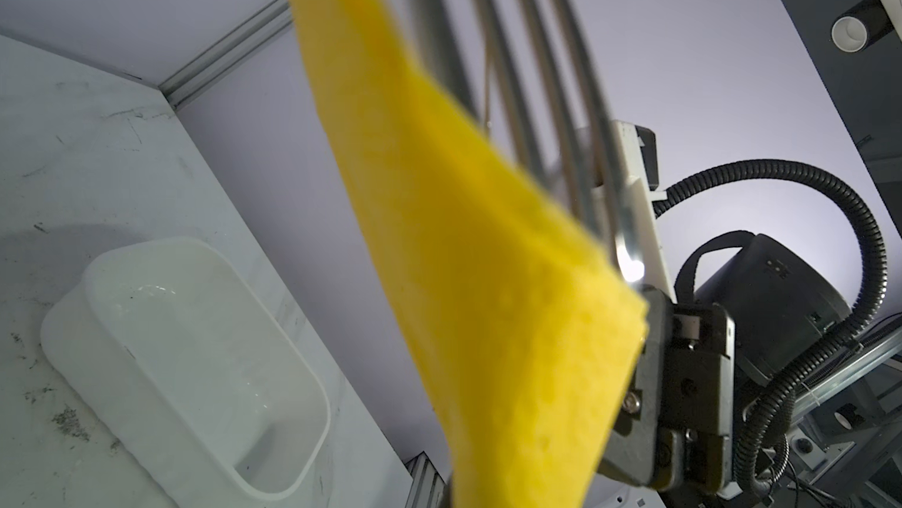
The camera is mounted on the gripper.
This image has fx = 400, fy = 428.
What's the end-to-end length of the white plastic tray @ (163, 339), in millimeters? 238mm
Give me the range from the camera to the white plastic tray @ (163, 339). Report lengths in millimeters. 394mm
